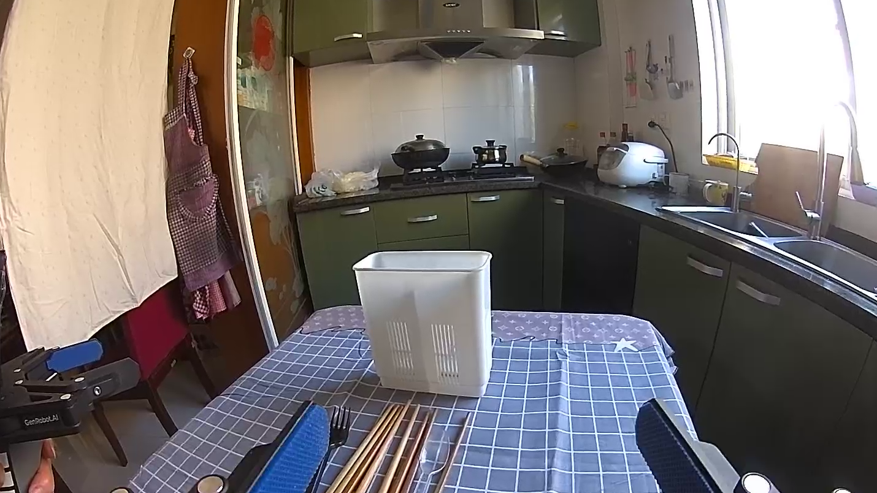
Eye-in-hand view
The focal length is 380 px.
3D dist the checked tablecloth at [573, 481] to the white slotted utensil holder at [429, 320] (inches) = 8.5
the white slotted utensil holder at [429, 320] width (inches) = 5.6
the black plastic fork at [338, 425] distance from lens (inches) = 15.2
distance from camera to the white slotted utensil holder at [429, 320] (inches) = 15.5
